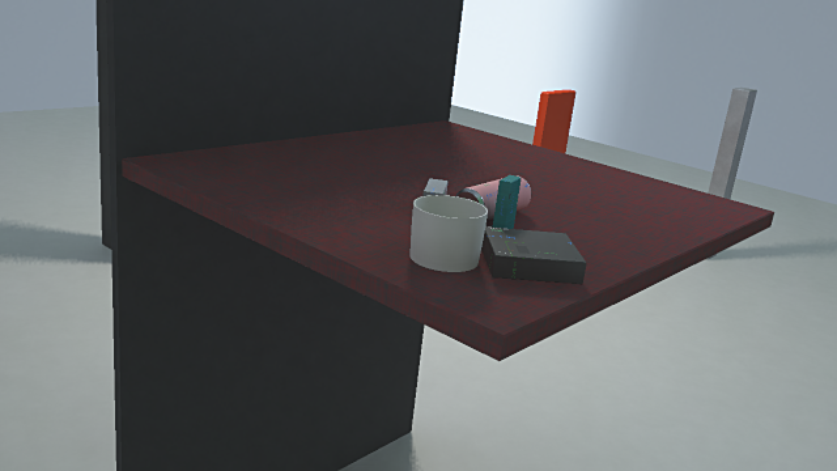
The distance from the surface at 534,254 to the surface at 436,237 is 12 cm.
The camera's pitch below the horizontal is 19 degrees.
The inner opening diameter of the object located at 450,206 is 9 cm.
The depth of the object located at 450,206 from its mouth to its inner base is 7 cm.
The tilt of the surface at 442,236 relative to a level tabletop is 88 degrees.
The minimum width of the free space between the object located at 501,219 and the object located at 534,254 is 5 cm.
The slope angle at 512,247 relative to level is 0 degrees.
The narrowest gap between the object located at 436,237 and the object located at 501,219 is 9 cm.
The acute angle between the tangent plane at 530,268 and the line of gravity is 0 degrees.
